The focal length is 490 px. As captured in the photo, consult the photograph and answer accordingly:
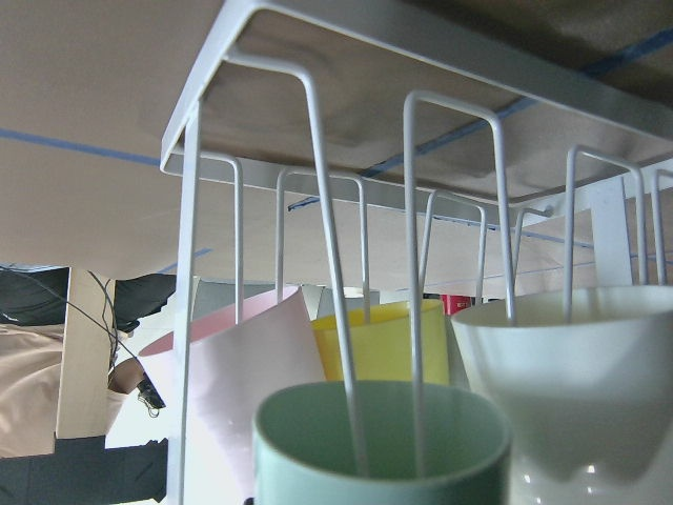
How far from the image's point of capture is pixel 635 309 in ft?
0.575

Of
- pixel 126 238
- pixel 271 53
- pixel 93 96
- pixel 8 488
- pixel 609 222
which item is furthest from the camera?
pixel 8 488

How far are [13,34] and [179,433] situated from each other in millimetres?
129

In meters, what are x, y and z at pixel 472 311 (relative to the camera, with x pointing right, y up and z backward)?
(0.054, -0.023, -0.195)

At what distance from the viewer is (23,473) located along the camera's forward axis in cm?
101.7

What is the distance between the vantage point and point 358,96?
0.600ft

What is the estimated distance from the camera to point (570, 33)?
5.73 inches

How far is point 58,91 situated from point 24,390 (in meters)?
1.496

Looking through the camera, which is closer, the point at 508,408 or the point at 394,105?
the point at 508,408

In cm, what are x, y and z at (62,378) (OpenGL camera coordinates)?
(-61.6, -27.6, -109.5)

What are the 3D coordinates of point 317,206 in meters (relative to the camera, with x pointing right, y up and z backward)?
(-0.013, 0.033, -0.328)

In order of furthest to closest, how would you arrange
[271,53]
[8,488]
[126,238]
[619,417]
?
[8,488]
[126,238]
[271,53]
[619,417]

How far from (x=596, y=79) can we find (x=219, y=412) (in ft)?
0.604

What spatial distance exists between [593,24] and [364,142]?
0.106 metres

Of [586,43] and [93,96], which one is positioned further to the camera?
[93,96]

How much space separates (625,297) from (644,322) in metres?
0.053

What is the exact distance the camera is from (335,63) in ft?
0.528

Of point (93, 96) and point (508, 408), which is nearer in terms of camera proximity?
point (508, 408)

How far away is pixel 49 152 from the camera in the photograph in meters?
0.235

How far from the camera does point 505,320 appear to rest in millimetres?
188

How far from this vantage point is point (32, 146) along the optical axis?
0.746 ft

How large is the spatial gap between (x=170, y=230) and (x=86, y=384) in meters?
0.894

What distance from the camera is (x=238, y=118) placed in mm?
201
